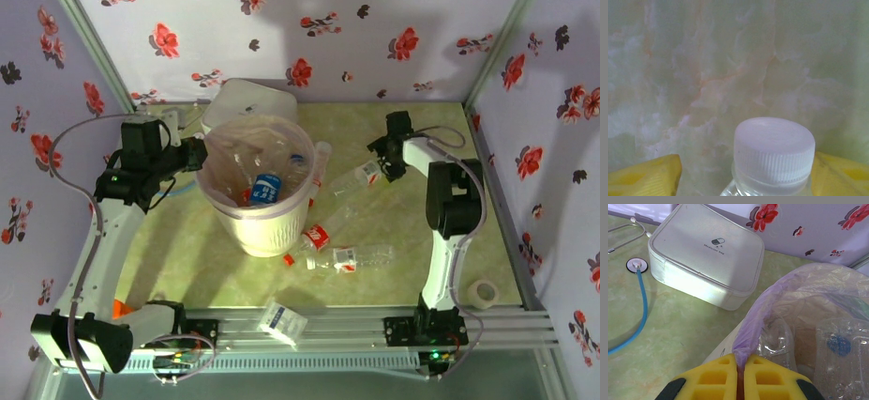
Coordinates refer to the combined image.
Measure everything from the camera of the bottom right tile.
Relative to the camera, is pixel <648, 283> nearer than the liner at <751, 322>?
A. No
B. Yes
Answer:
A.
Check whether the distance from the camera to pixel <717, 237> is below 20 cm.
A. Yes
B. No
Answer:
B.
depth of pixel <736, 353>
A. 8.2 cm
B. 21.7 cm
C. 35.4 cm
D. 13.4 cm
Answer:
A.
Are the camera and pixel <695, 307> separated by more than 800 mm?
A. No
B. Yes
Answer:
A.
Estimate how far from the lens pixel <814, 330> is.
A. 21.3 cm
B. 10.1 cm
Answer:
A.
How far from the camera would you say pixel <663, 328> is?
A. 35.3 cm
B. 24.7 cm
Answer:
A.
